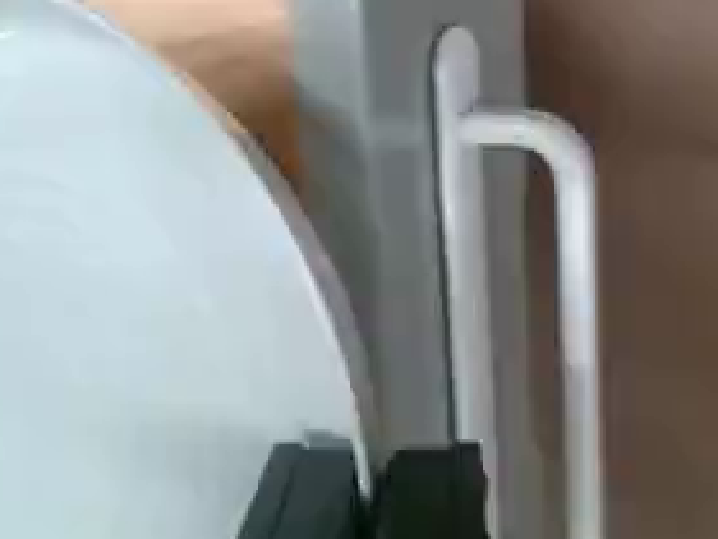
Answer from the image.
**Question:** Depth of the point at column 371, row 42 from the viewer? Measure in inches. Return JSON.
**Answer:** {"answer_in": 7.7}

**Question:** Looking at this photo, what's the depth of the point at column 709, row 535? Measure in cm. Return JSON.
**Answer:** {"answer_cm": 51.6}

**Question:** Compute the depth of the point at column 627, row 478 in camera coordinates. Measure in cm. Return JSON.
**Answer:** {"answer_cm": 52.4}

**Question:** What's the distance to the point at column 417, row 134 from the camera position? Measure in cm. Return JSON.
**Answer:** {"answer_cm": 22.2}

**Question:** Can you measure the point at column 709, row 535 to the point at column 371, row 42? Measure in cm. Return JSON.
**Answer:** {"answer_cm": 41.1}

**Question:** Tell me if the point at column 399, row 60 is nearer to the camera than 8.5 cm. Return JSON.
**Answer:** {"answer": false}

